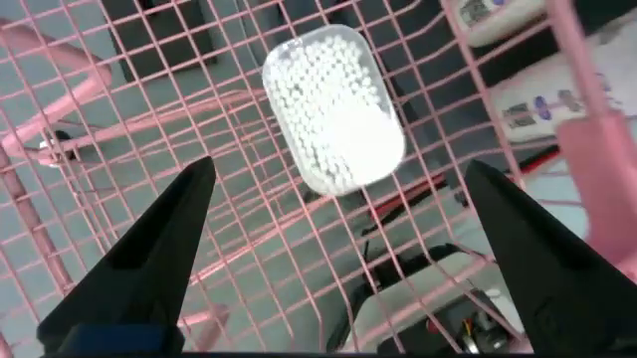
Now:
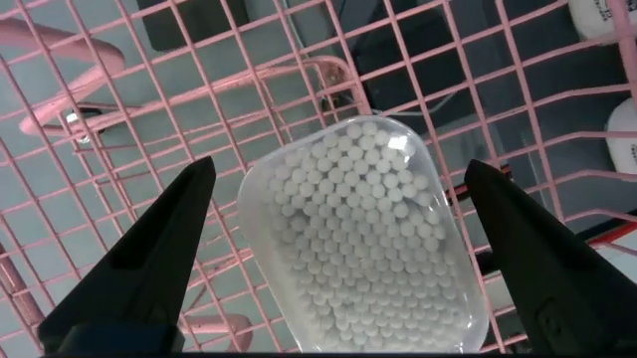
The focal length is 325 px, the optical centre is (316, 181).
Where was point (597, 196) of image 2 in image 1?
[487, 150]
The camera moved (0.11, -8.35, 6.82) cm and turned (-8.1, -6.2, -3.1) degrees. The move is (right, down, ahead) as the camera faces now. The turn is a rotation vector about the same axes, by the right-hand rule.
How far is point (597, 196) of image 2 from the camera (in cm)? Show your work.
In image 1: (487, 150)
Lens distortion: small
Corrected for the turn = (487, 150) rotated by (8.1, 6.2, 3.1) degrees = (542, 110)
Disparity in y = 110 - 196 = -86 px
Pixels from centre = 110 - 181 = -71 px
Depth = (focal length · move down - pixels from centre · move ahead) / disparity = (325 · (-8.35) - (-71) · 6.82) / (-86) = (-2713.75 - (-484.22)) / (-86) = -2229.53 / (-86) = 25.9 cm
